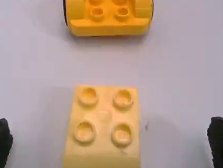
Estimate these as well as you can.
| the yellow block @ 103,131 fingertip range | 0.9 centimetres |
